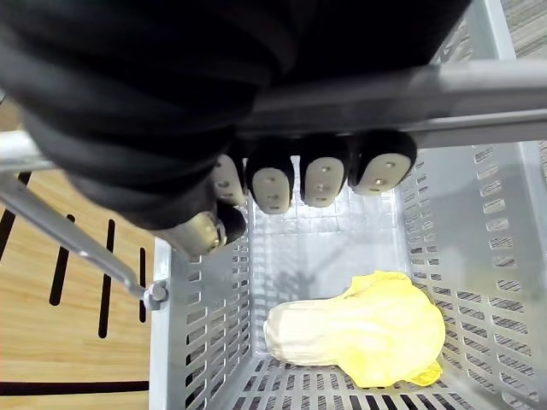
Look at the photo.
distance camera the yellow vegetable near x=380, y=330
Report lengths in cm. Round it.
about 27 cm
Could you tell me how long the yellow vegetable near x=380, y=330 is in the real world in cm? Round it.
about 19 cm
